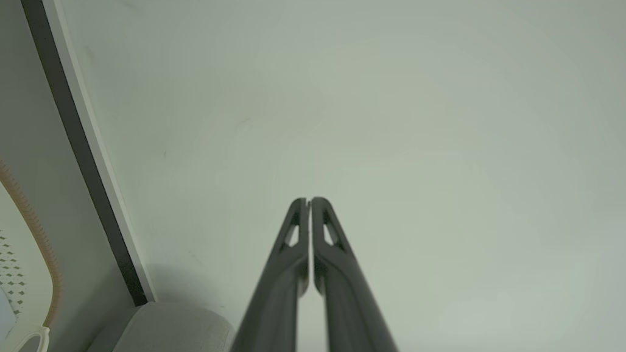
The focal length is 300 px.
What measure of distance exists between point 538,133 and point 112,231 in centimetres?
99.1

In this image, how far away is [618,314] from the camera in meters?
0.849

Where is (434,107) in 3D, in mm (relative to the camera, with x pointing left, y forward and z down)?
(-235, 587, -133)

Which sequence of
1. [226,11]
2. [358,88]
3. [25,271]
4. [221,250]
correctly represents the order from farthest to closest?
[221,250], [358,88], [226,11], [25,271]

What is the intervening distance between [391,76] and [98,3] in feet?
1.741

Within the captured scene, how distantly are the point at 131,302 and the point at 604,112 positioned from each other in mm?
1229

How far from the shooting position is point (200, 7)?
19.54 inches

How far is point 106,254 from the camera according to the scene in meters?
0.716

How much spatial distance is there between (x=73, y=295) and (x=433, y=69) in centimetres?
87.8

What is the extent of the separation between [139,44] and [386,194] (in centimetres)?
57.6

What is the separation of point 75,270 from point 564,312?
51.15 inches

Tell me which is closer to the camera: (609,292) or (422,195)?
(422,195)

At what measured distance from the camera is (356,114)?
59.0 cm

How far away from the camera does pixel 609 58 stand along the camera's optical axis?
54.2 cm

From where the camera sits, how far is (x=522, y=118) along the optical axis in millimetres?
598

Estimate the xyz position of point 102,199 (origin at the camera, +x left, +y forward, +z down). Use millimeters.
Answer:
(492, 665, 55)

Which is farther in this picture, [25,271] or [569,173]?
[569,173]

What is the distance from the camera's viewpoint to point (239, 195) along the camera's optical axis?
672mm

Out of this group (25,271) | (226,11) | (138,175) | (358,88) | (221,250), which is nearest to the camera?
(25,271)

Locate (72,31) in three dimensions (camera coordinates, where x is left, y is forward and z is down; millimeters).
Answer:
(433, 507, -261)

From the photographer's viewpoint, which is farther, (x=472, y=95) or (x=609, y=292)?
(x=609, y=292)

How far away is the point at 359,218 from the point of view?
707mm

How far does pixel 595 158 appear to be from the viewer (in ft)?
2.073
